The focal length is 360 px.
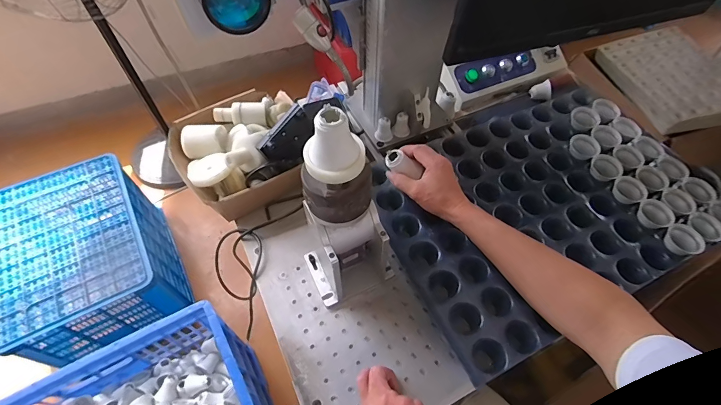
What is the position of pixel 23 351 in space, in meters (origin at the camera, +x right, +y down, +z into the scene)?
(-0.947, 0.421, 1.061)

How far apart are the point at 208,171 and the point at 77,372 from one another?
716mm

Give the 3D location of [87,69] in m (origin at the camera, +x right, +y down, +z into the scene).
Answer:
(-1.563, -0.765, 2.184)

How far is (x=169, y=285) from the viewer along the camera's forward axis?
1.250m

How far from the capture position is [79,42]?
2.077 m

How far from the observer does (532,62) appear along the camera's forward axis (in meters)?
0.862

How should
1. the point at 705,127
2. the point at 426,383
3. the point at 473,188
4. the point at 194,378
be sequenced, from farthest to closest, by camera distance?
the point at 705,127
the point at 194,378
the point at 473,188
the point at 426,383

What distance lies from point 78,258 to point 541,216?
131.6 cm

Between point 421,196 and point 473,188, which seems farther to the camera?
point 473,188

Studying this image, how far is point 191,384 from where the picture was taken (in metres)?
0.957

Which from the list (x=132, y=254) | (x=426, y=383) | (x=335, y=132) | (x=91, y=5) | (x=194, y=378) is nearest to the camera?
(x=335, y=132)

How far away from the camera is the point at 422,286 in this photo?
0.510 metres

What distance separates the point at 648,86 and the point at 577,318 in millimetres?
1549

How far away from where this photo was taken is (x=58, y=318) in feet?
3.469

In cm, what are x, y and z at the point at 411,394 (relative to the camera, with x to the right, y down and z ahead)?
(7.1, 26.4, 48.9)

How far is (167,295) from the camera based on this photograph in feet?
4.066

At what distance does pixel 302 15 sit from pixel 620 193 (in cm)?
57.8

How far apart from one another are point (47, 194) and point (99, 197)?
0.574ft

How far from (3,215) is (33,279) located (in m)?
0.285

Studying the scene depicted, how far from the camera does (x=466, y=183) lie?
0.619 m

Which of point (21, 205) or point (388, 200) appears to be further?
point (21, 205)

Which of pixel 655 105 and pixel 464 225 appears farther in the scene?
pixel 655 105

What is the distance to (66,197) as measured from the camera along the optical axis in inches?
50.64
